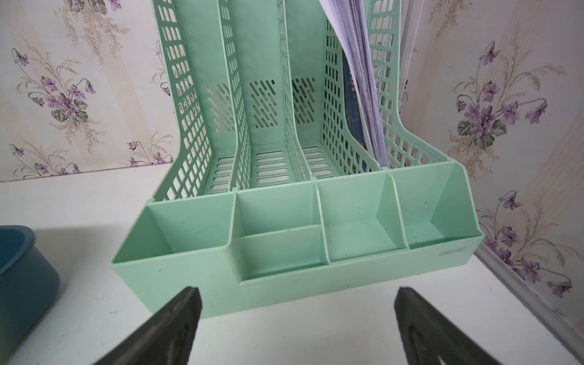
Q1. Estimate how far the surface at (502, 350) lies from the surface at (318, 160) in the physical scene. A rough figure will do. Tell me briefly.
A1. 32 centimeters or so.

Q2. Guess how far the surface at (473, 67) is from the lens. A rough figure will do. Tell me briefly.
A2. The depth is 30 centimeters.

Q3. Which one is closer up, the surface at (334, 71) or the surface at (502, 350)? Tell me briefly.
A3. Going with the surface at (502, 350).

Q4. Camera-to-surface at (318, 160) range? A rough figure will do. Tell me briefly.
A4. 41 centimeters or so.

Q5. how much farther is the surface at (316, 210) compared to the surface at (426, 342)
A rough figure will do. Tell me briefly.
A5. Around 14 centimeters, I think.

